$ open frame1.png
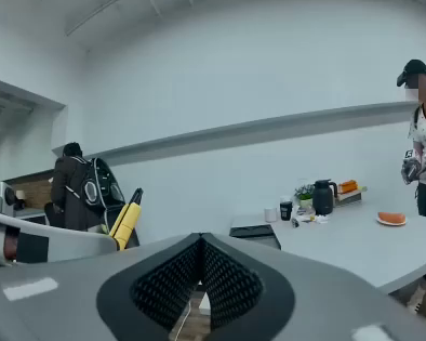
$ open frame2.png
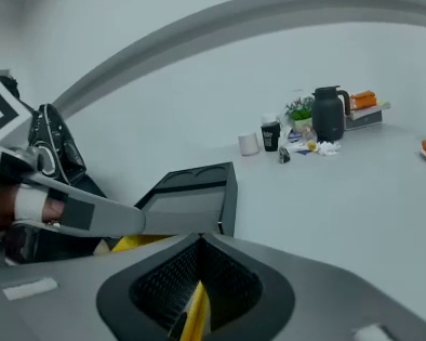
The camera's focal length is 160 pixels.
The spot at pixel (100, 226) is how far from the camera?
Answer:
Roughly 0.12 metres from the viewpoint.
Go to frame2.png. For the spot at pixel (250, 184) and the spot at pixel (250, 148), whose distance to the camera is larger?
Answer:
The spot at pixel (250, 148) is more distant.
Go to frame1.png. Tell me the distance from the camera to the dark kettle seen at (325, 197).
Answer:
Somewhere near 0.99 metres.
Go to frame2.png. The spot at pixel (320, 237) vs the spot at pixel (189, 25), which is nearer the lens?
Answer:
The spot at pixel (320, 237) is in front.
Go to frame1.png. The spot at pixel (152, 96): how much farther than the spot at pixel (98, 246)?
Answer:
Approximately 1.37 metres.
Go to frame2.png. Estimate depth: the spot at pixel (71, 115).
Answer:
I'd estimate 1.20 metres.
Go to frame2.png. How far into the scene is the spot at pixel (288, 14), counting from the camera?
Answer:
I'd estimate 0.65 metres.
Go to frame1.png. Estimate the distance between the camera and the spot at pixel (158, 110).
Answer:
1.47 metres or so.
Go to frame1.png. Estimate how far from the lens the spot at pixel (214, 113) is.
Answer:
Somewhere near 1.34 metres.
